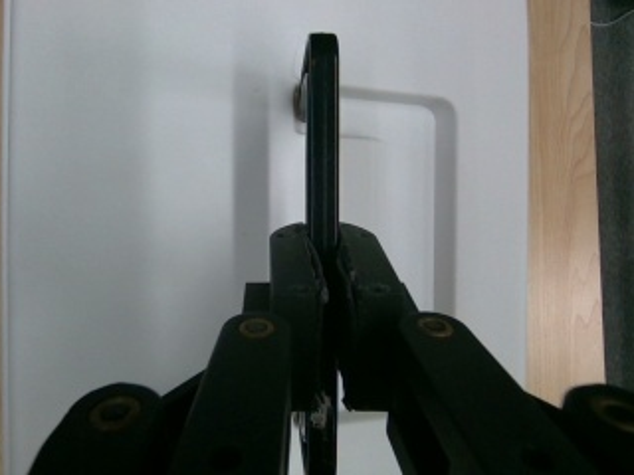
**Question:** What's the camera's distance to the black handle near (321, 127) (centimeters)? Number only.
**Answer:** 9.4

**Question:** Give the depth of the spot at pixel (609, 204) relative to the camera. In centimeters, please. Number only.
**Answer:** 122.8

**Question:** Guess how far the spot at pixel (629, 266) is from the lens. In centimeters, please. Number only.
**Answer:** 125.4

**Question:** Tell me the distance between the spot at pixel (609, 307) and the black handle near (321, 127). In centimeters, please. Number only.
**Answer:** 140.3

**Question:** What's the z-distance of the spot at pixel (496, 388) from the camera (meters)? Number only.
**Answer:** 0.060

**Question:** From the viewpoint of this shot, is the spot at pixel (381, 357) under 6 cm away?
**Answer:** no

